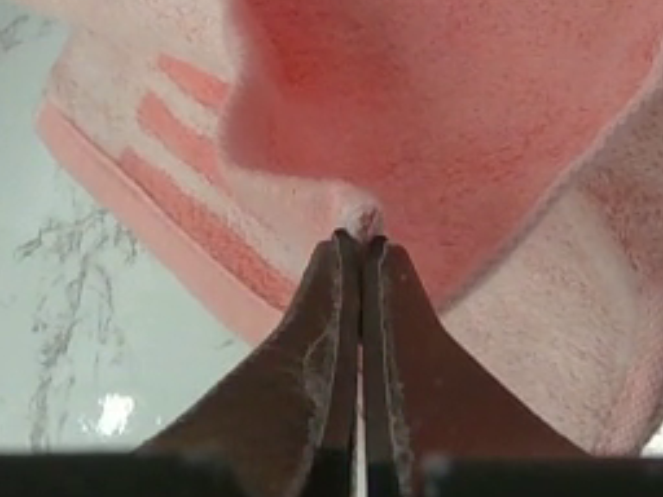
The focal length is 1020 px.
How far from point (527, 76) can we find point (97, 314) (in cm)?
17.4

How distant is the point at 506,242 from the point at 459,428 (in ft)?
0.383

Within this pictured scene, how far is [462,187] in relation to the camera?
0.209m

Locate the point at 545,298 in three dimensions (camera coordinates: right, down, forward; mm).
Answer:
(45, 10, 211)

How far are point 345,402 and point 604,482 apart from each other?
0.059m

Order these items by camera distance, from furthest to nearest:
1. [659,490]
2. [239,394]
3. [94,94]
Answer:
[94,94] → [239,394] → [659,490]

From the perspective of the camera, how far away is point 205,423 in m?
0.087

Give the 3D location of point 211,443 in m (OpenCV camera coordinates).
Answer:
(-0.009, 0.015, 0.081)

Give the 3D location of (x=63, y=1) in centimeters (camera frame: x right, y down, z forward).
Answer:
(-7.4, -6.9, 27.9)

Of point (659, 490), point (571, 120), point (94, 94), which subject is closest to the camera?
point (659, 490)

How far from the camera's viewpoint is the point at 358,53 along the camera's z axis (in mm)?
236

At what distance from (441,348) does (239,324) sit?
17.3 centimetres

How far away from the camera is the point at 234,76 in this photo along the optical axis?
22.6cm

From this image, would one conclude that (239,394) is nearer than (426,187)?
Yes

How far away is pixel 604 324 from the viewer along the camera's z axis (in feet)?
0.660

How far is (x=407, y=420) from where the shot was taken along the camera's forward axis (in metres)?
0.086

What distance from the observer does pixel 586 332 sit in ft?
0.670

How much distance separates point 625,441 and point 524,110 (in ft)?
0.224

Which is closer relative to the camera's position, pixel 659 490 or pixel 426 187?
pixel 659 490

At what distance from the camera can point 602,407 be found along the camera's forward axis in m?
0.201

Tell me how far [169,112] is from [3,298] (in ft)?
0.382

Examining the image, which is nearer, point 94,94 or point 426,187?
point 426,187

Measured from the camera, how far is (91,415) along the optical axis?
0.326 meters
